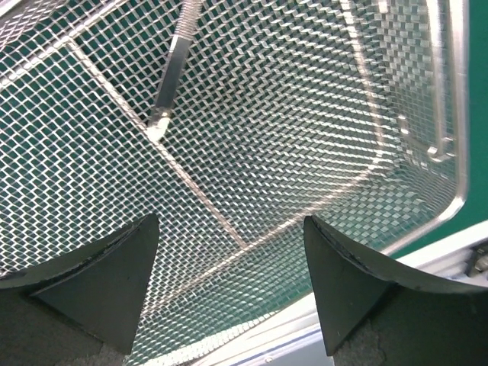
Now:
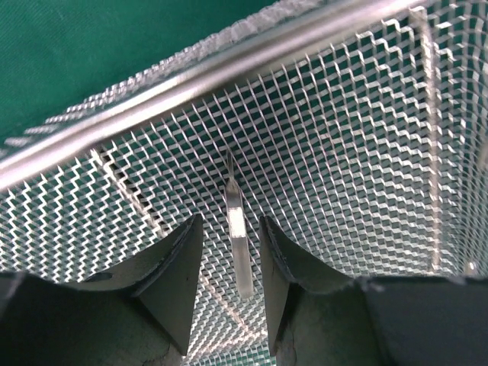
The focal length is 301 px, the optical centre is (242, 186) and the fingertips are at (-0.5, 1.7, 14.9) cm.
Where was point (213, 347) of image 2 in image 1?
[204, 273]
